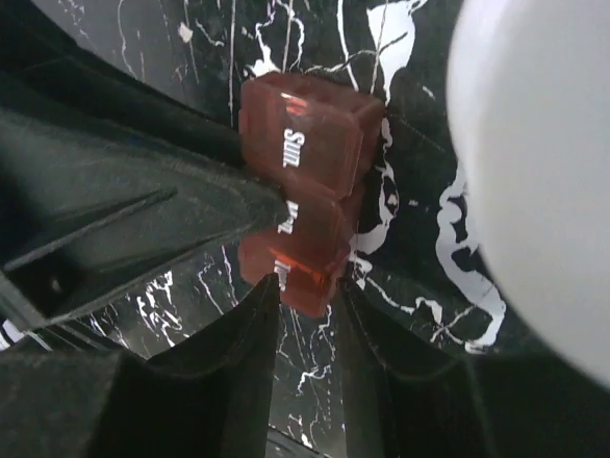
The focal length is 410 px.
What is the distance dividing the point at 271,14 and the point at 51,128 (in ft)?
0.24

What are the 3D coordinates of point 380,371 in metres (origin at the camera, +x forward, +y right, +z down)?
(0.064, 0.012, 0.022)

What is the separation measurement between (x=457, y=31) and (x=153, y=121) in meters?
0.10

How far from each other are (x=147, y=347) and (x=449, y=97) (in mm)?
318

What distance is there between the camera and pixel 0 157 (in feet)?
0.34

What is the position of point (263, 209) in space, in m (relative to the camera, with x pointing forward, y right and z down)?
(0.130, -0.013, -0.006)

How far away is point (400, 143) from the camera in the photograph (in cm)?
12.7

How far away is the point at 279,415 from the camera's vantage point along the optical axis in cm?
27.3

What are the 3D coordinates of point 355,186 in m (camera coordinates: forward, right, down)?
(0.129, 0.016, -0.013)

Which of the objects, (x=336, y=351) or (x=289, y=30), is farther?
(x=336, y=351)

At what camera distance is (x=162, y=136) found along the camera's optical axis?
0.14m

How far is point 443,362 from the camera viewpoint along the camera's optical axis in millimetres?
72

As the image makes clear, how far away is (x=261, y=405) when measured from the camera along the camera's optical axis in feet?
0.33

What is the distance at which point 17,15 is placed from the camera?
11.9 centimetres

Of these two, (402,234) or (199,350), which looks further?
(402,234)

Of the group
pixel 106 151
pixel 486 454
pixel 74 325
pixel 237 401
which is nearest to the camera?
pixel 486 454

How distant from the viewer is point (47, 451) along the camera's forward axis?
3.0 cm

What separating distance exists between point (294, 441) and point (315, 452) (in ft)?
0.06

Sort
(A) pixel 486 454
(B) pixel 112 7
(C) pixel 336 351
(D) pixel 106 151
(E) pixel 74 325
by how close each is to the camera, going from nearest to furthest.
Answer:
(A) pixel 486 454 → (D) pixel 106 151 → (B) pixel 112 7 → (C) pixel 336 351 → (E) pixel 74 325

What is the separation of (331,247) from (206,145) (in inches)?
2.19

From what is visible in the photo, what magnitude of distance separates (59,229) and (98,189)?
0.02 m

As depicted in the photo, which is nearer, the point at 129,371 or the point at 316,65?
the point at 129,371

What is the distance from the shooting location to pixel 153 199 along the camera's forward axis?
4.67 inches
